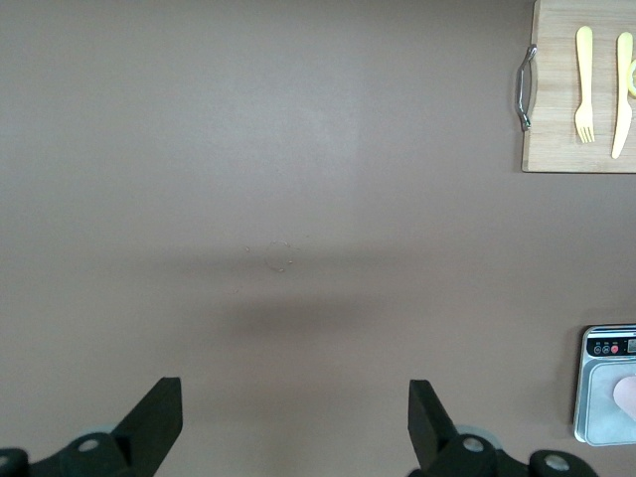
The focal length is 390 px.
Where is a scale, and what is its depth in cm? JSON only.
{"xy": [606, 397], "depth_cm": 61.6}
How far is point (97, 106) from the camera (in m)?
0.516
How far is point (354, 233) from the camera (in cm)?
57.3
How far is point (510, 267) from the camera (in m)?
0.601
